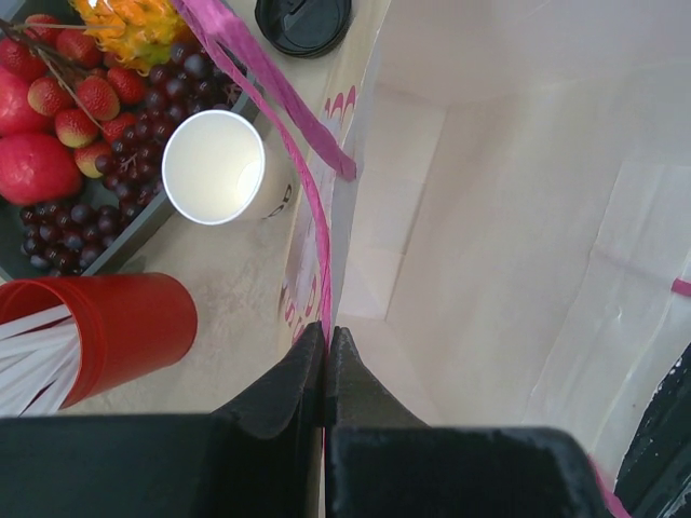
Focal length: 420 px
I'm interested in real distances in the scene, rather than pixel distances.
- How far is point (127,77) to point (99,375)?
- 28.9 centimetres.
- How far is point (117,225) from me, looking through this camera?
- 42.1 centimetres.
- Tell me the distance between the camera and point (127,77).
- 41.7 centimetres.
